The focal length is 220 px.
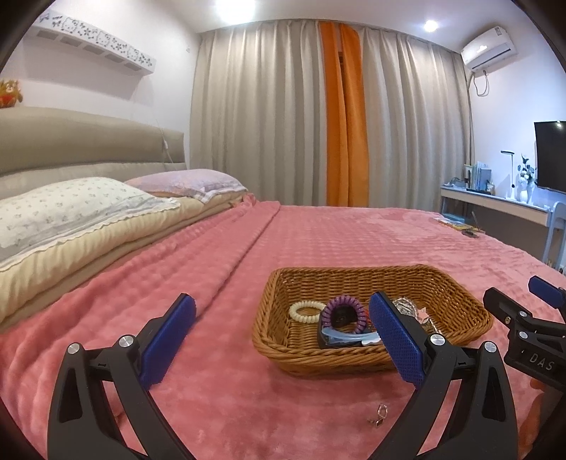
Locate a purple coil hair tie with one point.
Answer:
(343,313)

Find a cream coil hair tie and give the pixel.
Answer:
[307,312]

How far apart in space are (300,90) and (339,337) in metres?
2.171

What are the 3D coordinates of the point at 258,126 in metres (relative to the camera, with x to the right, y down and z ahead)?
(-0.230, -1.032, 1.891)

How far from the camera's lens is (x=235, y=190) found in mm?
1241

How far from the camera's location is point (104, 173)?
2.527 ft

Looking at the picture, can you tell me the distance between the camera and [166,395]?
0.152 metres

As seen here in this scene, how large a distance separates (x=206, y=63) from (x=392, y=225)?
2.445 metres

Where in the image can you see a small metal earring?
(379, 415)

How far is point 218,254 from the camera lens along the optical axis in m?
0.523

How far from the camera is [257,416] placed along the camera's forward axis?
0.482 feet

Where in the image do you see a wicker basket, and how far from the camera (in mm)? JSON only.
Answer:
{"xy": [456, 301], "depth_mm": 230}

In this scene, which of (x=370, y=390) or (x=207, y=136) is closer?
(x=370, y=390)

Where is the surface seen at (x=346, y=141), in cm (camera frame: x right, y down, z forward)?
(59.2, -86.9, 184.0)

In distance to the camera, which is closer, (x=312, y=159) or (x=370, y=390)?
(x=370, y=390)

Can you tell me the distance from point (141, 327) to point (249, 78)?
2274mm

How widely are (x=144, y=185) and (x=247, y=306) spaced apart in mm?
771

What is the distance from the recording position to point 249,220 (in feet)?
2.998

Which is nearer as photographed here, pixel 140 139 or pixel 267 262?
pixel 267 262

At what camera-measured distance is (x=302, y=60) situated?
164.9 cm

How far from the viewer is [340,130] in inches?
72.09
